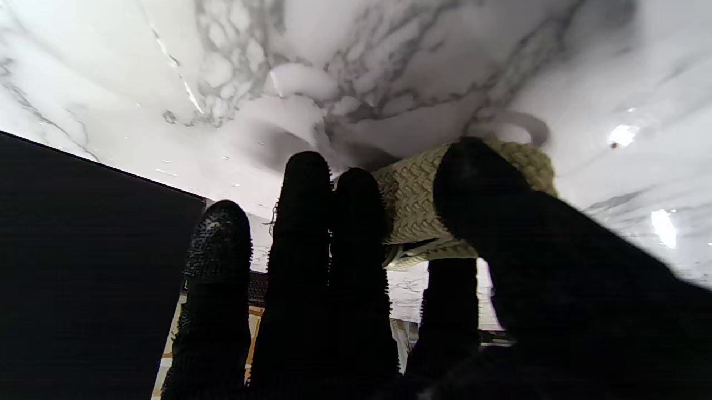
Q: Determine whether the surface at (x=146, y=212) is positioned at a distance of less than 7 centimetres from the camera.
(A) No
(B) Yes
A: A
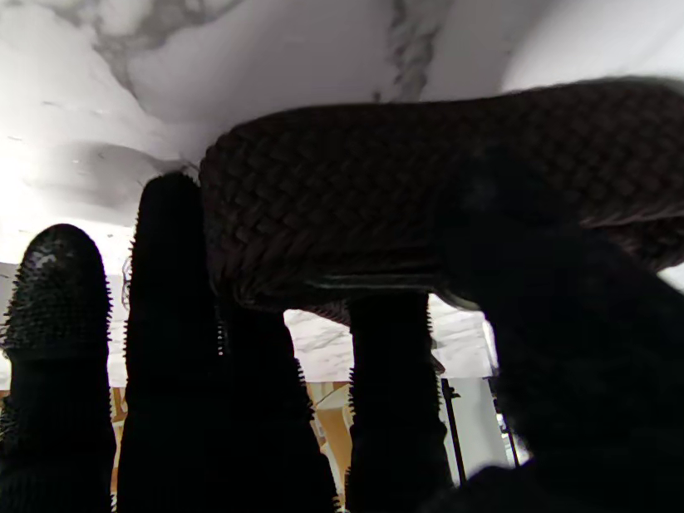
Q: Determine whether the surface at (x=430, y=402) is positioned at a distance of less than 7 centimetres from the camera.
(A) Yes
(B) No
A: B
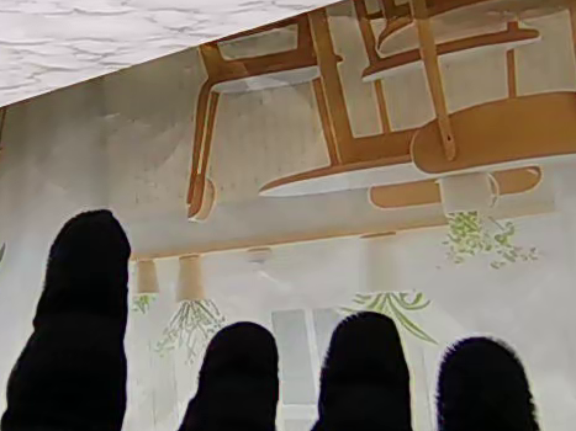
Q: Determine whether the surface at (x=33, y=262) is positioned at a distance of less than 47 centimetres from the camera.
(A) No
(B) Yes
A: A
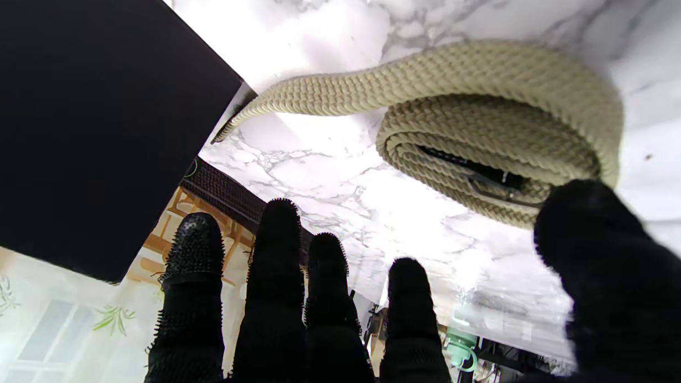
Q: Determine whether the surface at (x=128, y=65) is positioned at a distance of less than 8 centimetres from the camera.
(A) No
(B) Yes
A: A
